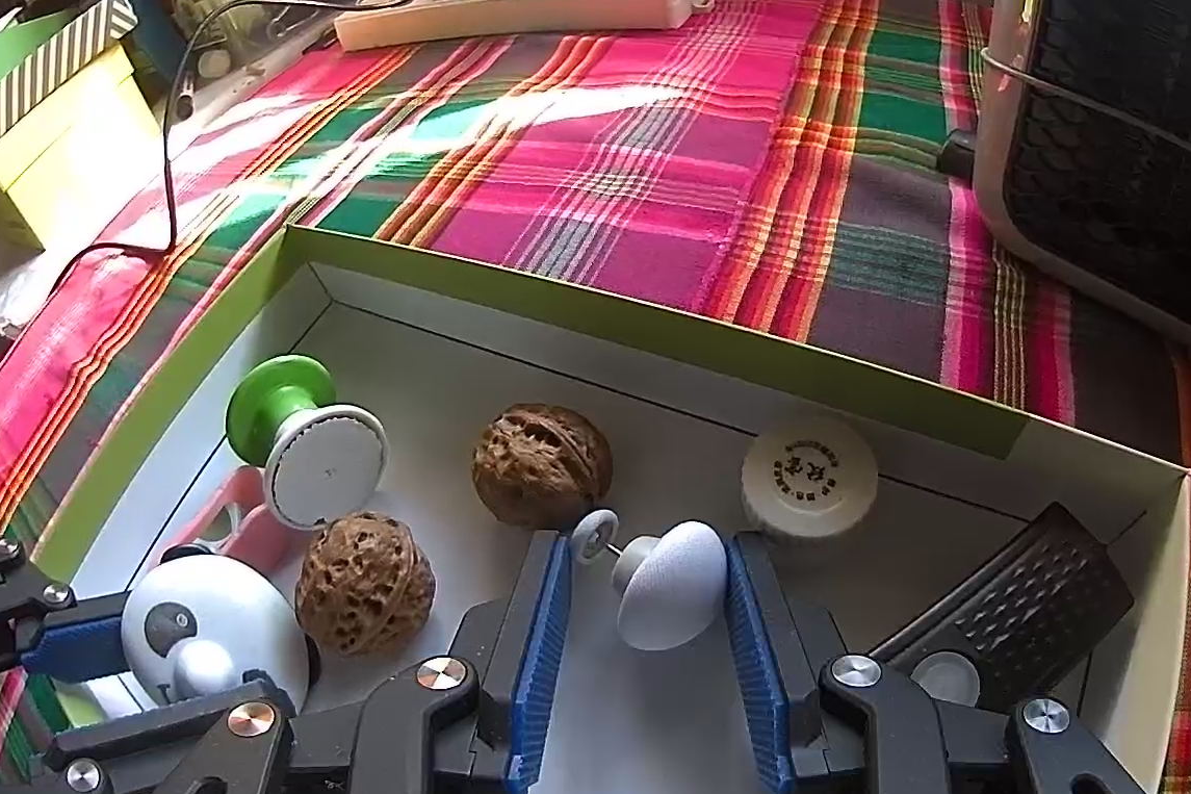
If a tool must reach the white panda-face toy from the side not facing the white round cap near [809, 474], is that left or right, from the camera's view?
Options: right | left
left
From the camera's view, which of right or left makes the statement 'the white egg-shaped knob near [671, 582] lies to the ___ of the white panda-face toy' true?
Options: left | right
right
Which vertical edge of the picture, right or left, is furthest from the white round cap near [809, 474]?
Options: right | left
left
